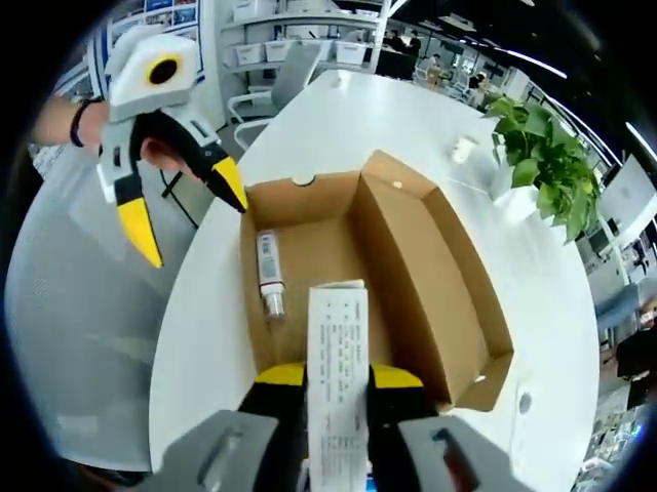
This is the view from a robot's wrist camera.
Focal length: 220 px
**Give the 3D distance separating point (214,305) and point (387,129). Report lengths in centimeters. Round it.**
61

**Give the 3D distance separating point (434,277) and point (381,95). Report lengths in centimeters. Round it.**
89

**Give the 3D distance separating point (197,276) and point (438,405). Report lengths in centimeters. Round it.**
34

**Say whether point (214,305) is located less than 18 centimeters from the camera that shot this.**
Nope.

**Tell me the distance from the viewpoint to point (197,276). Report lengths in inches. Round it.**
11

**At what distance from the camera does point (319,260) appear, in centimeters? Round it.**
29

